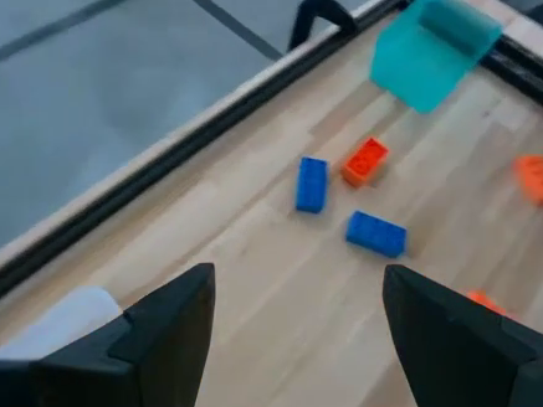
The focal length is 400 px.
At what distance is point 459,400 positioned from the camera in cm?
7.2

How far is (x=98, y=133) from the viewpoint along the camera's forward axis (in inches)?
61.37

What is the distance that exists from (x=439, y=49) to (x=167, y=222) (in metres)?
0.501

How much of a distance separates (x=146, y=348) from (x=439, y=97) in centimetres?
56.3

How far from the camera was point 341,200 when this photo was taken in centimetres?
48.5

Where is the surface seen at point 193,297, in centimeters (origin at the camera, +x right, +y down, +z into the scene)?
(-1.6, 2.0, 8.3)

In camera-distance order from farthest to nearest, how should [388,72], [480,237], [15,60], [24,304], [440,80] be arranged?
1. [15,60]
2. [388,72]
3. [440,80]
4. [480,237]
5. [24,304]

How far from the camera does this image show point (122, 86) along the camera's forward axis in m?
1.681

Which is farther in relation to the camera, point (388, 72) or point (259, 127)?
point (388, 72)

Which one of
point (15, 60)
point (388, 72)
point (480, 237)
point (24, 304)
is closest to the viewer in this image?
point (24, 304)

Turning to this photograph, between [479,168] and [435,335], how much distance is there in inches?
20.74

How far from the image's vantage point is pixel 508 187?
0.531m

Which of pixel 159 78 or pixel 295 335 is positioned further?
pixel 159 78

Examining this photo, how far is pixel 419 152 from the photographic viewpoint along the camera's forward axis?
53.9cm

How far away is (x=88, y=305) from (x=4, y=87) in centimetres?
164.9

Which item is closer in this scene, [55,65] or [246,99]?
[246,99]

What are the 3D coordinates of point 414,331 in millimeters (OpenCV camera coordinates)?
(32, 29, 89)

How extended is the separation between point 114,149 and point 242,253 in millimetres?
1264

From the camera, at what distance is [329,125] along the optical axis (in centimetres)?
53.9

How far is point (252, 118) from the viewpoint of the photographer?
0.526 meters

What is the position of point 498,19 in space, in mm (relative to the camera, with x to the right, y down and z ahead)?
(392, -318, 699)

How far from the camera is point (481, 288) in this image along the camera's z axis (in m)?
0.455

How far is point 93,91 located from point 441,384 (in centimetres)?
181.4
